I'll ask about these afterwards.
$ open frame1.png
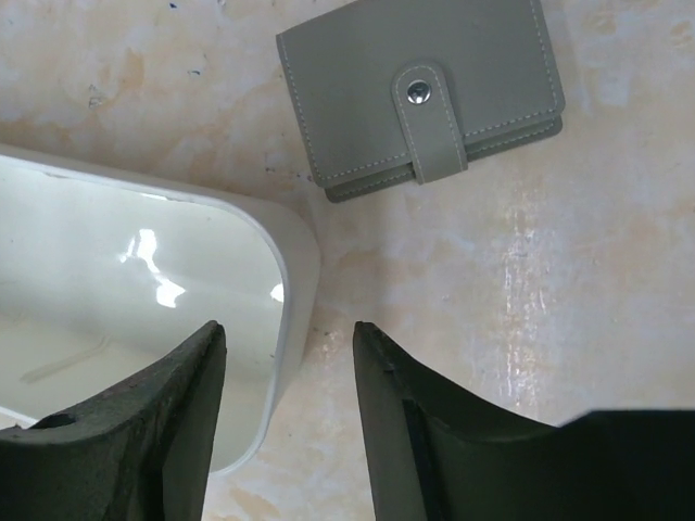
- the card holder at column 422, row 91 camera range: 19.4 centimetres
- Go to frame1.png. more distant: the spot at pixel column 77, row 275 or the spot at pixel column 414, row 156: the spot at pixel column 77, row 275
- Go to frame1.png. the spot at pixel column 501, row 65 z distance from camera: 19.2 centimetres
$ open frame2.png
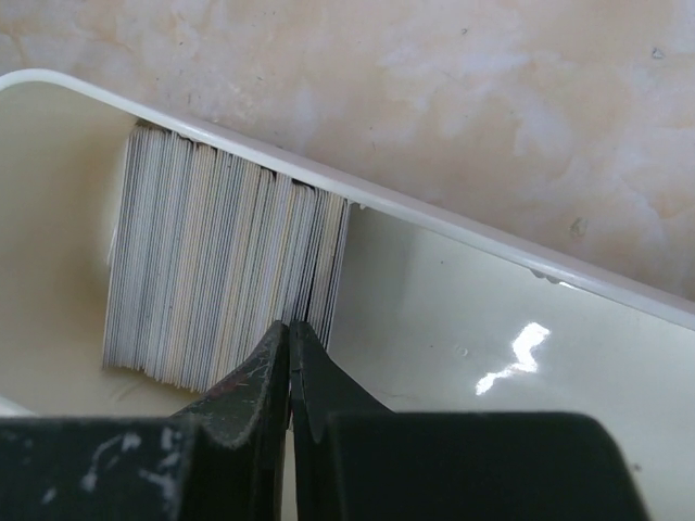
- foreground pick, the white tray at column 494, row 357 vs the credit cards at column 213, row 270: the credit cards
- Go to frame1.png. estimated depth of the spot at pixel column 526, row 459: 4.7 centimetres
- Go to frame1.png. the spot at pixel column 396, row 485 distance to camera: 9.0 centimetres
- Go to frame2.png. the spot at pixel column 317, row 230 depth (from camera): 14.4 centimetres
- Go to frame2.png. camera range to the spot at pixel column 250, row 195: 14.4 centimetres
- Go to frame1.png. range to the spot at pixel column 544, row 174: 21.3 centimetres
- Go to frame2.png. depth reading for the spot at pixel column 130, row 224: 15.0 centimetres
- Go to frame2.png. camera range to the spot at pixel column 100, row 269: 18.2 centimetres
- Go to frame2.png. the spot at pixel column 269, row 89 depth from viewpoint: 18.8 centimetres
